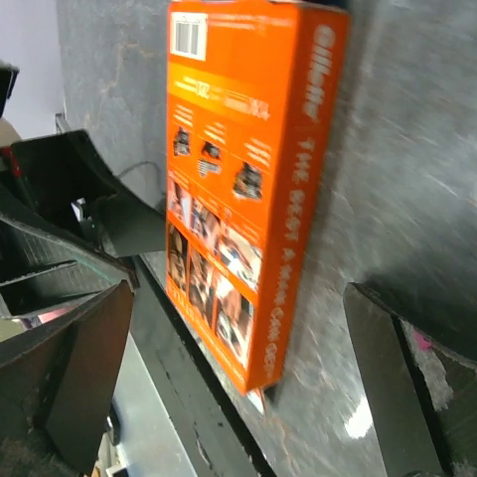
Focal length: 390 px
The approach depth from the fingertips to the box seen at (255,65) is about 0.06 metres.
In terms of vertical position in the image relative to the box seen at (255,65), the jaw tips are further down.
